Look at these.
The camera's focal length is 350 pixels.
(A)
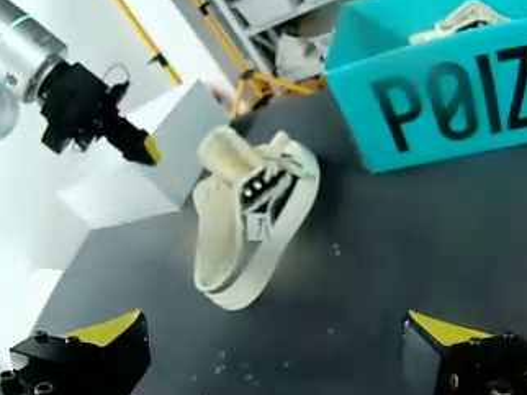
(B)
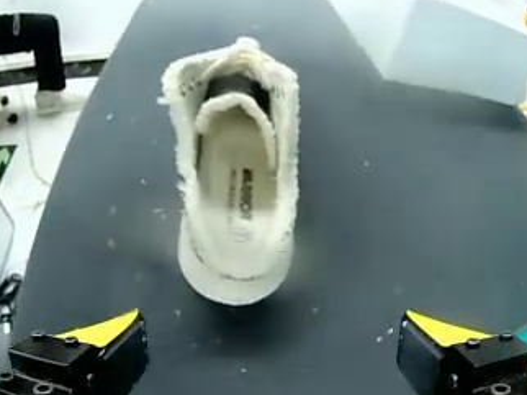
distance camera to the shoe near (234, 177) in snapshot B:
10.5 inches
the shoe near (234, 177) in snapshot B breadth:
3.0 inches
